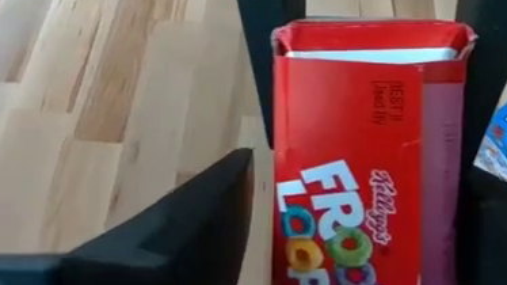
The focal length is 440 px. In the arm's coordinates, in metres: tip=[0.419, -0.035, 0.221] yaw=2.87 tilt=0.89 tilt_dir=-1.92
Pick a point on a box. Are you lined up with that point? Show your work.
Box: at (365, 183)
Where the gripper would land, going straight down: (347, 169)
Gap right in the image: about -0.003 m
Gap up in the image: about -0.015 m
Image right, in the arm's axes = (cos(yaw), sin(yaw)) = (cos(2.87), sin(2.87)) = (-0.963, 0.268)
Image up, in the arm's axes = (-sin(yaw), cos(yaw)) = (-0.268, -0.963)
Move = gap right * image right + gap up * image up = -0.003 * (-0.963, 0.268) + (-0.015) * (-0.268, -0.963) = (0.007, 0.014) m
Target = tip + move = (0.419, -0.035) + (0.007, 0.014) = (0.426, -0.021) m
Distance to move = sqrt(0.007^2 + 0.014^2) = 0.016 m
Lined up (within 0.02 m)? 0.016 < 0.02, so yes
